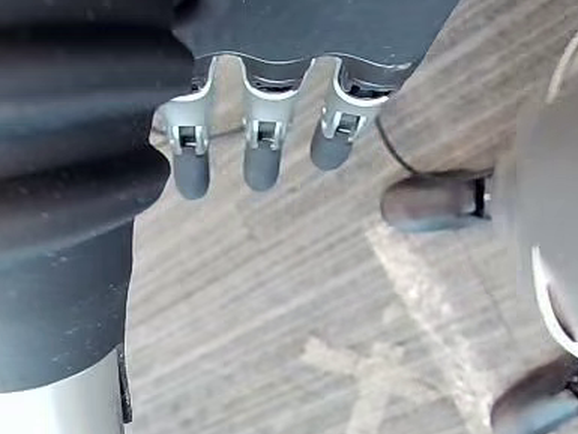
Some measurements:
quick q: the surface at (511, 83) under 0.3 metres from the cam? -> no
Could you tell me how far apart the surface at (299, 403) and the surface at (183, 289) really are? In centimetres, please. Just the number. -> 25.3
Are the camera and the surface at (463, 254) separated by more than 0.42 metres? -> yes
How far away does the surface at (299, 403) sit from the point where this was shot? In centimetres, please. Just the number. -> 67.1
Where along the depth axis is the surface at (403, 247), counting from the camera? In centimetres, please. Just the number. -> 63.5
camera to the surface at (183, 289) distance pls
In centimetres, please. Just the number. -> 70.1
